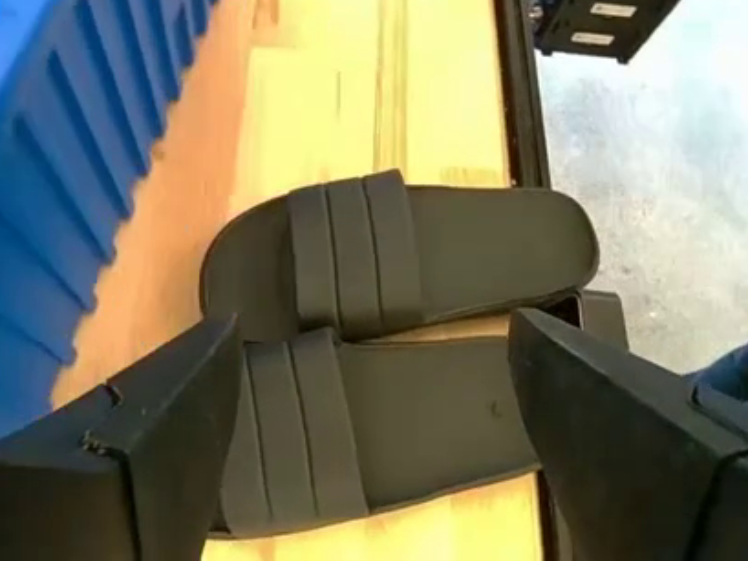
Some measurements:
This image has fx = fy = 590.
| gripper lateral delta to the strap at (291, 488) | 2cm left |
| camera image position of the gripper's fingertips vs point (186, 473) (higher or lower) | Higher |
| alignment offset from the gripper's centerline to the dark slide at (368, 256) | 2cm right; 6cm down |
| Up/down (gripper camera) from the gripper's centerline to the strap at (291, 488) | Down |
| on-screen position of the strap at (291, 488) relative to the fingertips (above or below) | Below |
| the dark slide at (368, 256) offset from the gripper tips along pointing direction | 20cm |
